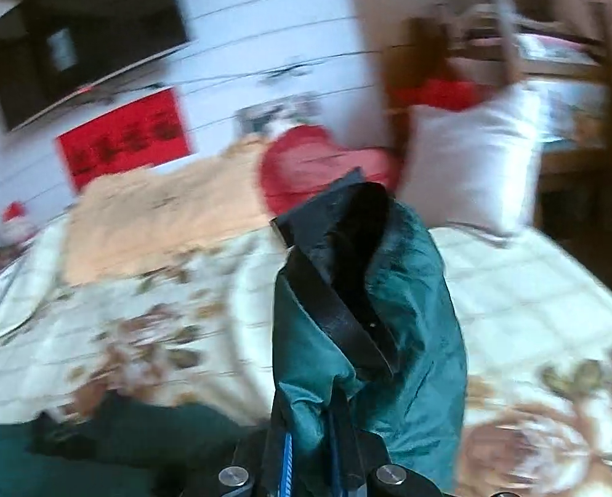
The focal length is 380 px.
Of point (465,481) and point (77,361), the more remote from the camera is point (77,361).
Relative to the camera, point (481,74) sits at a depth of 79.8 cm.
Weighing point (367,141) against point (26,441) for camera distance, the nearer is point (26,441).
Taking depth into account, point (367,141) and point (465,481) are 108.1 cm apart.
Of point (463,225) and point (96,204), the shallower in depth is point (463,225).
